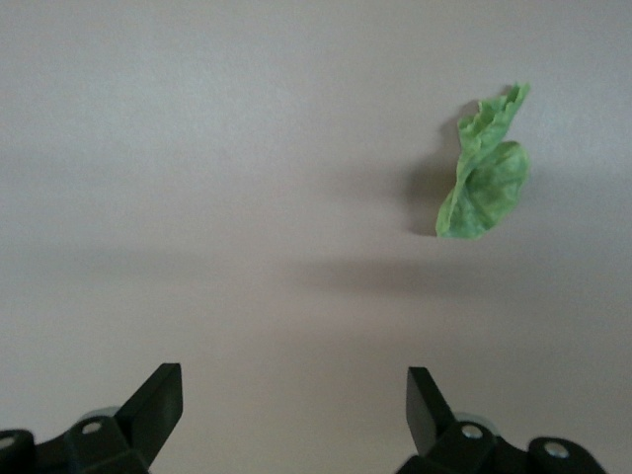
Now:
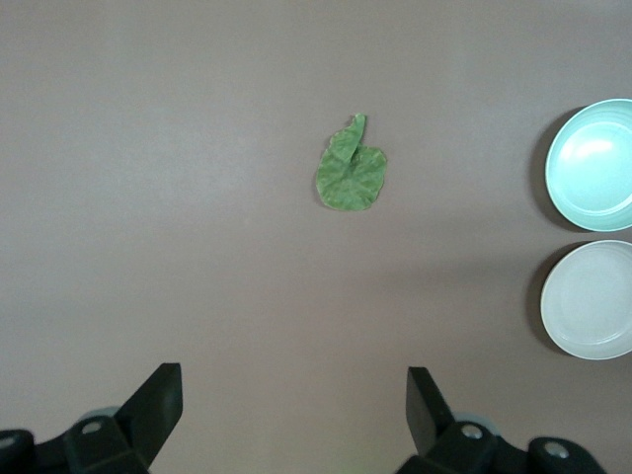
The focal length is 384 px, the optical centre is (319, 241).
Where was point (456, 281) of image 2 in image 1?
[589, 367]
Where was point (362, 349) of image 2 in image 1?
hidden
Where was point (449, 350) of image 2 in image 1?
hidden
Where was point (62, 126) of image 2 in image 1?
out of view
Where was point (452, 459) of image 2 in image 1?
on the gripper
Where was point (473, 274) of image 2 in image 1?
[618, 359]
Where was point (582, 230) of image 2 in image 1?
out of view
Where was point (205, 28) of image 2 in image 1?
out of view
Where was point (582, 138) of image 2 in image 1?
out of view
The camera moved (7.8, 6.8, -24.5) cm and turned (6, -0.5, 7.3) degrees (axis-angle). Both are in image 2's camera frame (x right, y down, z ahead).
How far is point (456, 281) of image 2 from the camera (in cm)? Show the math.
In image 1: (589, 367)
Lens distortion: small
Without the rotation = (589, 367) rotated by (-6, 0.5, -7.3) degrees = (621, 376)
Parallax in x = 621 - 456 = 165 px
Pixels from centre = 621 - 319 = 302 px
Depth = (focal length * move right - pixels from centre * move ahead) / parallax = (384 * 7.8 - 302 * (-24.5)) / 165 = (2995.2 - (-7399)) / 165 = 10394.2 / 165 = 63.0 cm
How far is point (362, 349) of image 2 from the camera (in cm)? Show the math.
In image 1: hidden, so can't triangulate
Estimated depth ≈ 64.4 cm
